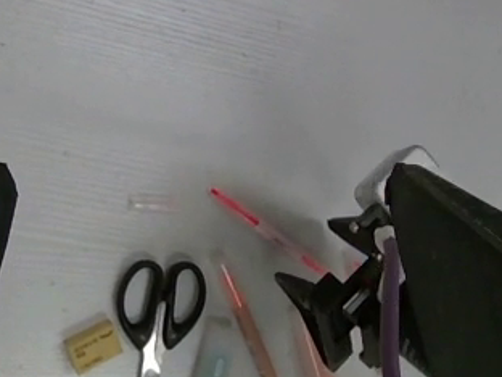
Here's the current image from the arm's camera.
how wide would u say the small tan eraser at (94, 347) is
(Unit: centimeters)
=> 3.3 centimeters.
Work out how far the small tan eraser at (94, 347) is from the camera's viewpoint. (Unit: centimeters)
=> 41.2 centimeters.
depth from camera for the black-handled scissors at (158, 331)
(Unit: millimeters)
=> 440 millimeters.
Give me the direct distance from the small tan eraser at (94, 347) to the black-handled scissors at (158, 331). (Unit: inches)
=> 1.9 inches.
